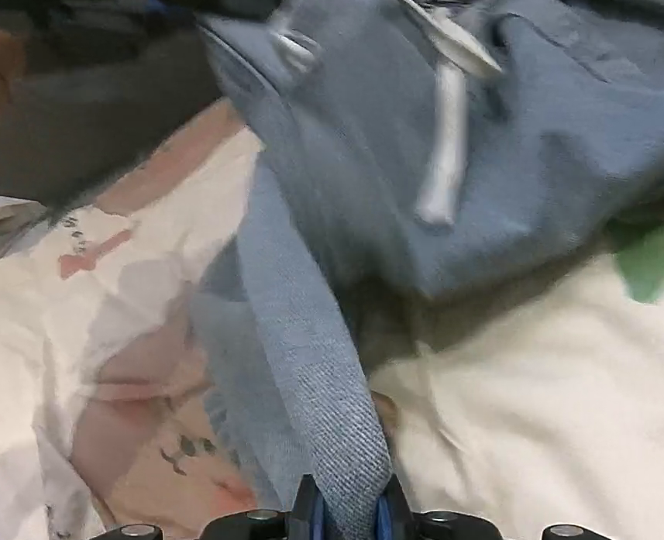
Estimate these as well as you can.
| the point at (514, 4)-the point at (446, 262) closer to camera | the point at (446, 262) |
| the point at (225, 461)-the point at (213, 187) closer to camera | the point at (225, 461) |
| the point at (615, 387)-the point at (533, 163) closer to camera | the point at (615, 387) |
| distance between the point at (225, 461) and the point at (213, 187) | 25.5 centimetres |
| the point at (534, 346) z distance from camera | 25.4 centimetres |
